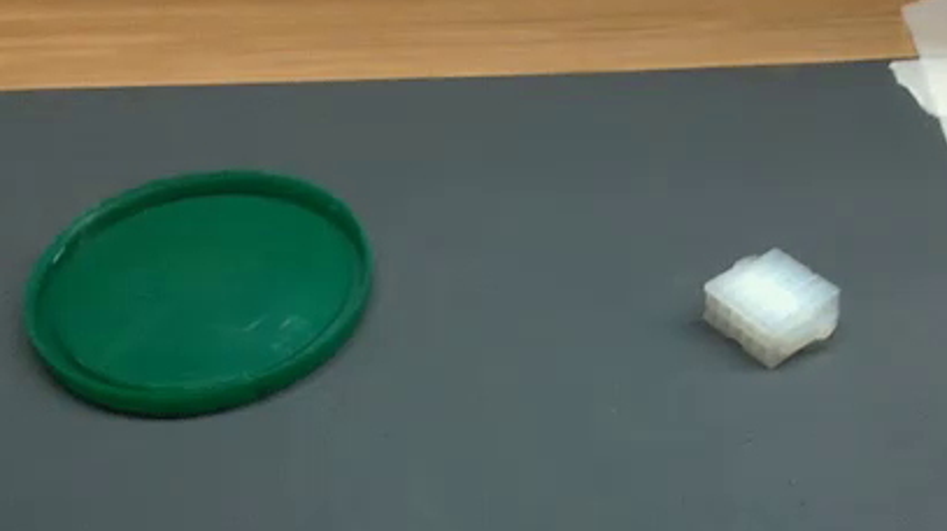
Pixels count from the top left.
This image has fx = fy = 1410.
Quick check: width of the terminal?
1.2 inches

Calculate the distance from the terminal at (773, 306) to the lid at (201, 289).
5.8 inches

